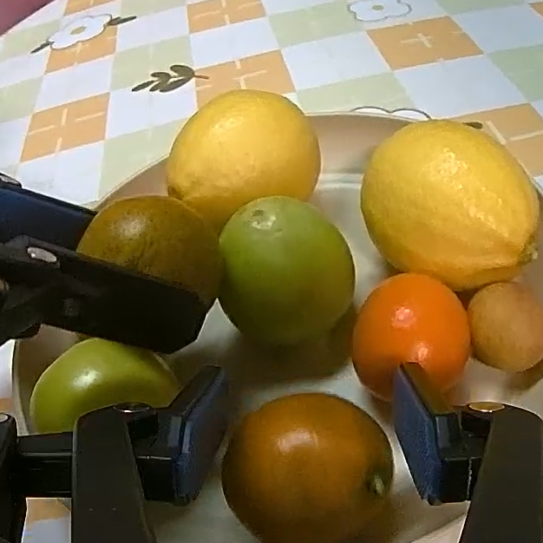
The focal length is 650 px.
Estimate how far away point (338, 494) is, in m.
0.128
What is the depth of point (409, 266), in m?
0.211
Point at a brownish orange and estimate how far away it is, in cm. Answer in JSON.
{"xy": [307, 474], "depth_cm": 12.8}
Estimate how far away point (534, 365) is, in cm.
19.1
